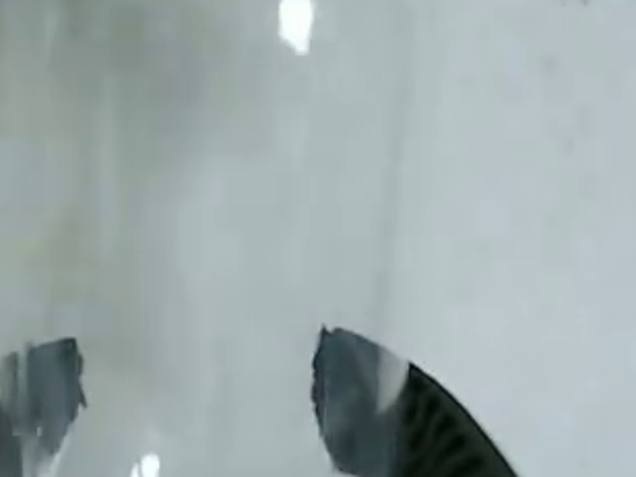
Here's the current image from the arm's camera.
estimated depth of the surface at (498, 296): 18.3 cm
the surface at (471, 438) depth (from camera): 11.3 cm
the surface at (467, 442) z-depth: 11.2 cm
range the surface at (498, 296) to the surface at (544, 246): 1.3 cm
distance the surface at (471, 438) to the surface at (465, 288): 7.1 cm
